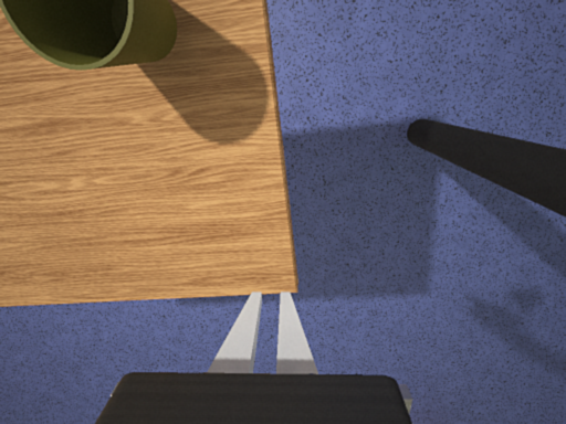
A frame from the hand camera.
Which lies at the greater depth: the cup at 94,30 or the spot at pixel 348,271? Answer in a sentence.
Answer: The spot at pixel 348,271 is the farther one.
Which lies at the greater depth: the spot at pixel 482,207 or the spot at pixel 499,370? Answer in a sentence.
Answer: The spot at pixel 499,370 is the farther one.
Which lies at the greater depth: the spot at pixel 227,29 or the spot at pixel 0,151? Answer in a sentence.
Answer: The spot at pixel 0,151 is the farther one.
Which lies at the greater depth: the spot at pixel 498,87 or the spot at pixel 416,262? Answer in a sentence.
Answer: The spot at pixel 416,262 is the farther one.
How far is the spot at pixel 498,87 to the cup at 94,30? Tell me briefly.
Answer: 44.0 inches or so.
Please estimate how far the spot at pixel 499,370 lies from the spot at pixel 416,262. Tell me briefly.
Answer: Roughly 29.7 inches.
How distant is the spot at pixel 482,207 from the spot at pixel 348,271? Tell me briefly.
Answer: Straight line: 21.9 inches.
